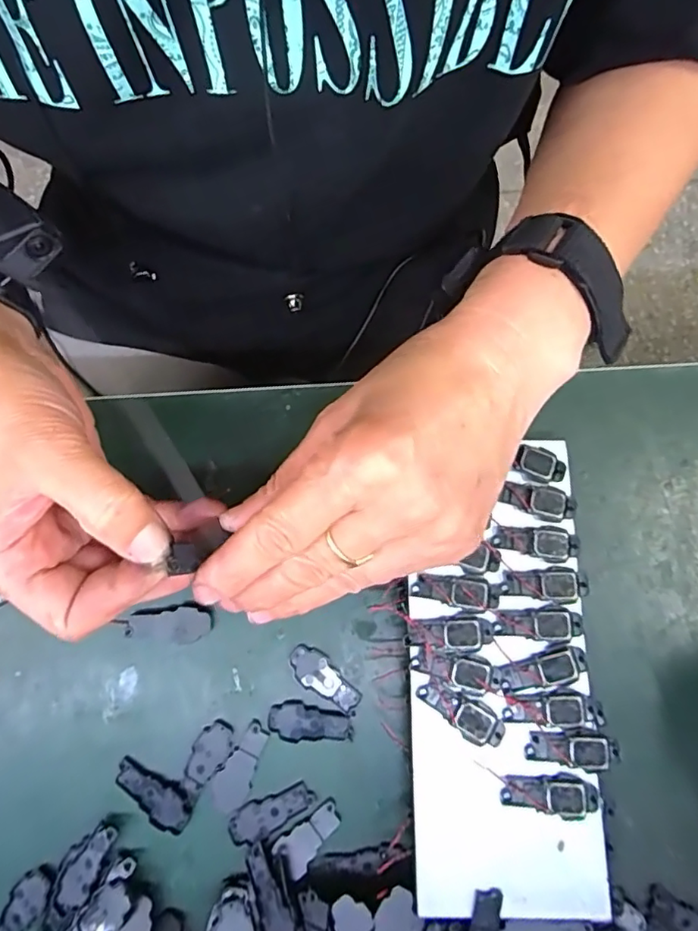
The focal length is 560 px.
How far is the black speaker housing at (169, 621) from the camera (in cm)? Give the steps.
Edge pixels: (115, 625), (212, 611)
Physical span ~ 4.8 cm
Span in pixels = sqrt((212 - 115)**2 + (625 - 611)**2) = 98 px
Depth = focal length * physical span / span in pixels = 560 * 4.8 / 98 = 27.4 cm
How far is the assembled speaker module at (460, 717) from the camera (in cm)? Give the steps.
Edge pixels: (427, 683), (498, 745)
Physical span ~ 4.2 cm
Span in pixels = sqrt((498 - 427)**2 + (745 - 683)**2) = 94 px
Depth = focal length * physical span / span in pixels = 560 * 4.2 / 94 = 25.0 cm
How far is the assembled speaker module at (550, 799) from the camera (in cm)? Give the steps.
Edge pixels: (504, 781), (599, 805)
Physical span ~ 4.3 cm
Span in pixels = sqrt((599 - 504)**2 + (805 - 781)**2) = 98 px
Depth = focal length * physical span / span in pixels = 560 * 4.3 / 98 = 24.6 cm
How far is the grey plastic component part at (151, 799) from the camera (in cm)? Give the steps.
Edge pixels: (123, 758), (185, 826)
Physical span ~ 4.2 cm
Span in pixels = sqrt((185 - 123)**2 + (826 - 758)**2) = 92 px
Depth = focal length * physical span / span in pixels = 560 * 4.2 / 92 = 25.6 cm
